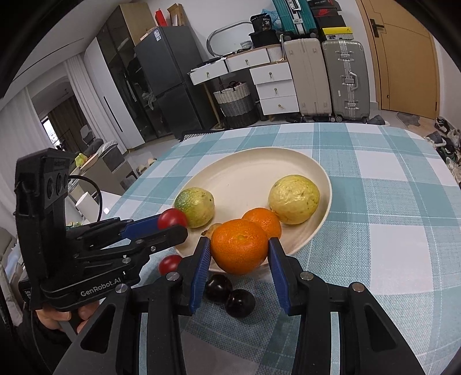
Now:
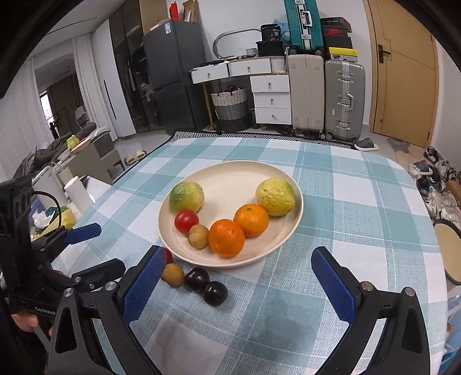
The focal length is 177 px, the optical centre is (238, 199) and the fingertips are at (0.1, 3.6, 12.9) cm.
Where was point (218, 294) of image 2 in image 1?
[243, 304]
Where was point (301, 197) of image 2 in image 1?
[327, 179]
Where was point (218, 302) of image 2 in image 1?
[244, 313]
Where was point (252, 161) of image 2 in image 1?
[266, 147]
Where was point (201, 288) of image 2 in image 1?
[223, 298]
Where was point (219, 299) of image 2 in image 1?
[244, 310]
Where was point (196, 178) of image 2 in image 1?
[207, 174]
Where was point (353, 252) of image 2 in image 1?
[393, 235]
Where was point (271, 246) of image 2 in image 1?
[301, 241]
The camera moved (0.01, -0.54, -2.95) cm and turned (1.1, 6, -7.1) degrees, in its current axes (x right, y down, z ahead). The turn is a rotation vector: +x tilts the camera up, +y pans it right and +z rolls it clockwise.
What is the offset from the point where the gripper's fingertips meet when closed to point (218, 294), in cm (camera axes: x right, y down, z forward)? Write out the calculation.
In image 1: (243, 304)
Lens distortion: too large to triangulate
Depth ≈ 14.3 cm
Right of the camera ≈ -1.9 cm
Down from the camera ≈ 8.5 cm
Offset = (right, down, depth) - fingertips = (-1.9, 8.5, 14.3) - (0.1, 3.6, 12.9) = (-2.0, 4.9, 1.4) cm
Would closing now pinch that exact spot? no
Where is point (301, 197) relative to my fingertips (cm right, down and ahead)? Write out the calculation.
In image 1: (327, 179)
Lens distortion: small
With the camera's turn undone = (327, 179) rotated by (-1.1, -6, 7.1) degrees = (306, 193)
Parallax in x = 306 - 301 = 5 px, too small to triangulate
Depth ≈ 20.4 cm
Right of the camera ≈ 7.5 cm
Down from the camera ≈ -0.3 cm
Offset = (right, down, depth) - fingertips = (7.5, -0.3, 20.4) - (0.1, 3.6, 12.9) = (7.4, -3.9, 7.5) cm
Would closing now pinch that exact spot? no
